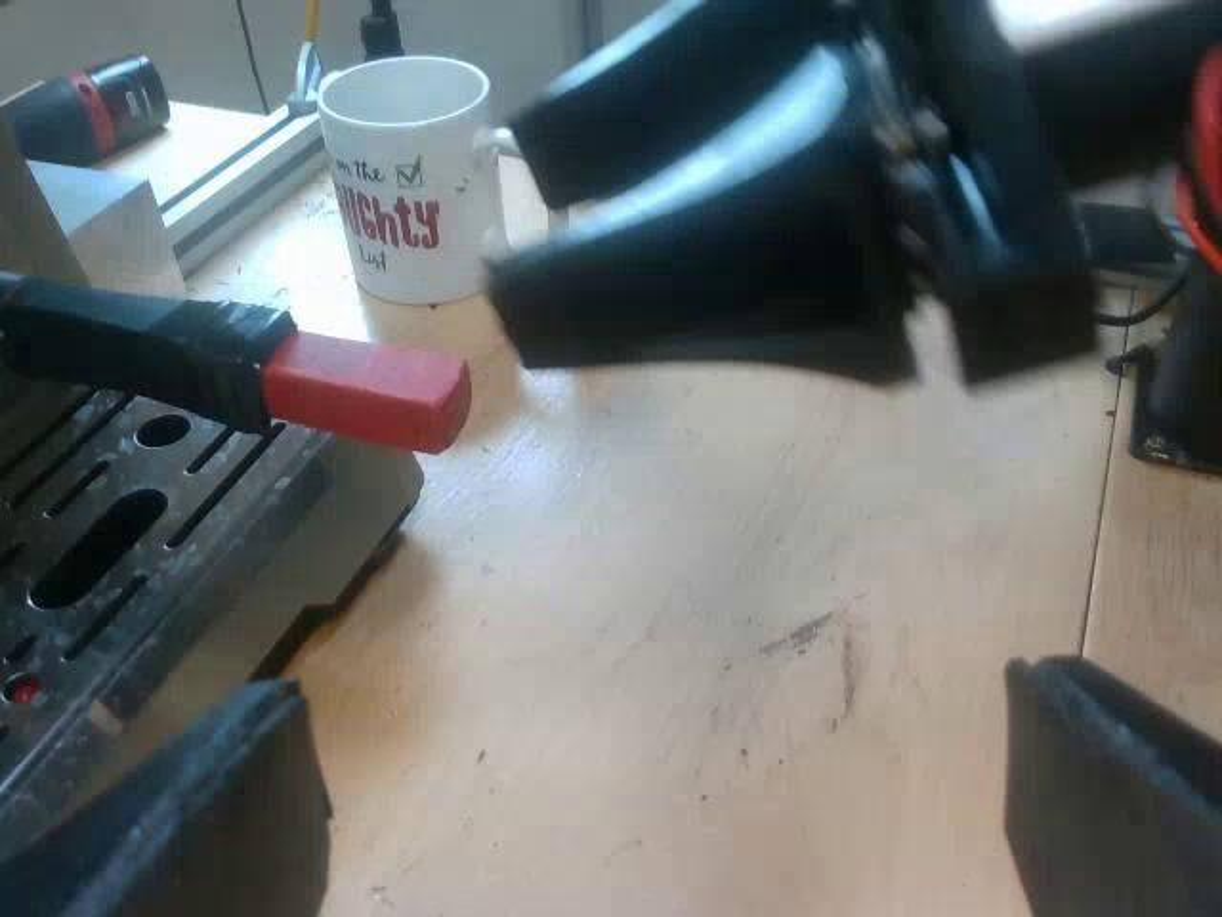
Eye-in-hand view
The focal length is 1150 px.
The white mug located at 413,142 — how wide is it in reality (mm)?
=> ~76 mm.
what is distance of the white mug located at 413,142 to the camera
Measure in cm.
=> ~51.8 cm.
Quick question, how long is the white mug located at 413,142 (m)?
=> ~0.120 m.
